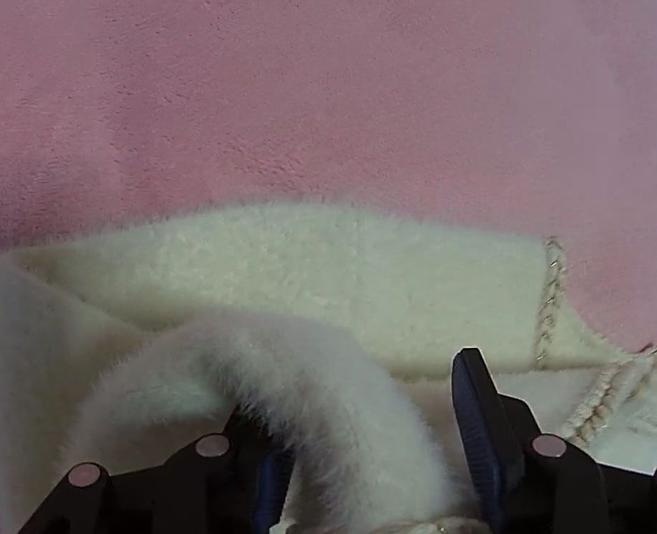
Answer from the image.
Could you check which is nearer to the camera, the surface at (x=159, y=481) or the surface at (x=267, y=215)?
1) the surface at (x=267, y=215)
2) the surface at (x=159, y=481)
-> 2
What's the depth to the surface at (x=266, y=415)?
1) 9.5 cm
2) 15.1 cm
3) 6.0 cm
4) 3.7 cm
-> 1
What is the depth separation between the surface at (x=180, y=271) and the surface at (x=533, y=44), the farther of the two?
1) 9.8 cm
2) 14.1 cm
-> 1
How far away does the surface at (x=373, y=221) sit from the point where this was shot?
1) 10.3 cm
2) 17.6 cm
-> 2
What's the camera's distance to the surface at (x=245, y=288)?
1) 15.5 cm
2) 48.7 cm
3) 27.5 cm
4) 8.7 cm
-> 1
Quick check: how far is the surface at (x=533, y=44) from the surface at (x=159, y=481)?
1) 30.3 cm
2) 19.8 cm
-> 1
